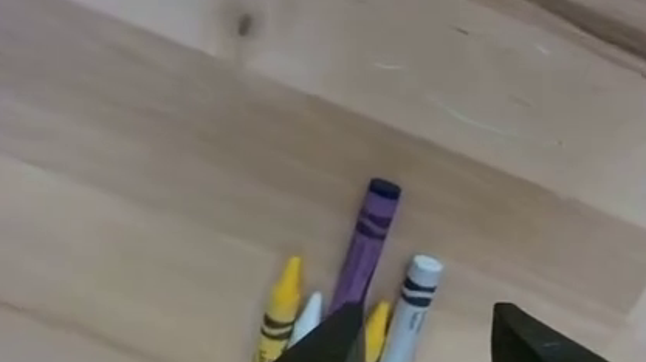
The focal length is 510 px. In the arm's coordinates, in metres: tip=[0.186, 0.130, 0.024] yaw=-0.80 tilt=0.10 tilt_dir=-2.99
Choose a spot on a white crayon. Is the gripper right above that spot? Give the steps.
White crayon: at (419, 286)
Going straight down, the gripper lands at: (437, 263)
Offset right in the image ≈ -0.006 m
Offset up in the image ≈ -0.007 m
Image right, in the arm's axes = (cos(yaw), sin(yaw)) = (cos(-0.80), sin(-0.80)) = (0.697, -0.717)
Image up, in the arm's axes = (-sin(yaw), cos(yaw)) = (0.717, 0.697)
Move = offset right × image right + offset up × image up = -0.006 × (0.697, -0.717) + (-0.007) × (0.717, 0.697) = (-0.009, -0.001) m
Target = tip + move = (0.186, 0.130) + (-0.009, -0.001) = (0.177, 0.129) m
Length of the move = √((-0.009)² + (-0.001)²) = 0.009 m
Lined up (within 0.02 m)? 0.009 < 0.02, so yes
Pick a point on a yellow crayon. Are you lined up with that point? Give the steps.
Yellow crayon: at (285, 300)
Going straight down, the gripper lands at: (437, 263)
Offset right in the image ≈ -0.042 m
Offset up in the image ≈ -0.011 m
Image right, in the arm's axes = (cos(yaw), sin(yaw)) = (cos(-0.80), sin(-0.80)) = (0.697, -0.717)
Image up, in the arm's axes = (-sin(yaw), cos(yaw)) = (0.717, 0.697)
Move = offset right × image right + offset up × image up = -0.042 × (0.697, -0.717) + (-0.011) × (0.717, 0.697) = (-0.037, 0.022) m
Target = tip + move = (0.186, 0.130) + (-0.037, 0.022) = (0.149, 0.152) m
Length of the move = √((-0.037)² + 0.022²) = 0.043 m
Lined up (within 0.02 m)? 0.043 ≥ 0.02, so no
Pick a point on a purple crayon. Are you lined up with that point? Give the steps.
Purple crayon: at (378, 211)
Going straight down, the gripper lands at: (437, 263)
Offset right in the image ≈ -0.016 m
Offset up in the image ≈ 0.016 m
Image right, in the arm's axes = (cos(yaw), sin(yaw)) = (cos(-0.80), sin(-0.80)) = (0.697, -0.717)
Image up, in the arm's axes = (-sin(yaw), cos(yaw)) = (0.717, 0.697)
Move = offset right × image right + offset up × image up = -0.016 × (0.697, -0.717) + 0.016 × (0.717, 0.697) = (0.000, 0.023) m
Target = tip + move = (0.186, 0.130) + (0.000, 0.023) = (0.186, 0.153) m
Length of the move = √(0.000² + 0.023²) = 0.023 m
Lined up (within 0.02 m)? 0.023 ≥ 0.02, so no
